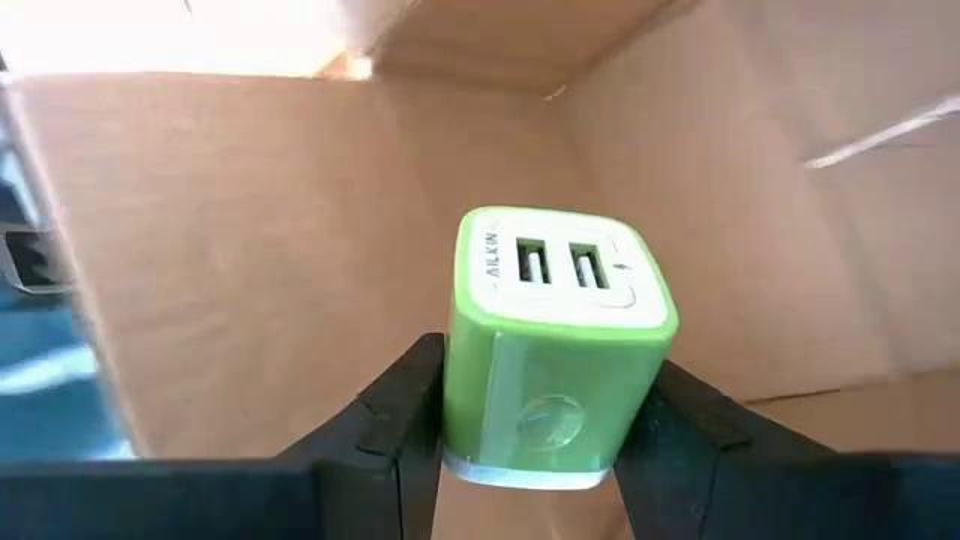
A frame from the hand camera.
- Determine the physical width of the green USB charger. In inches, please.
- about 1.2 in
- what depth is the green USB charger at
In inches, please.
- about 2.6 in
- How much length does the green USB charger have? In inches, please.
- about 1.9 in
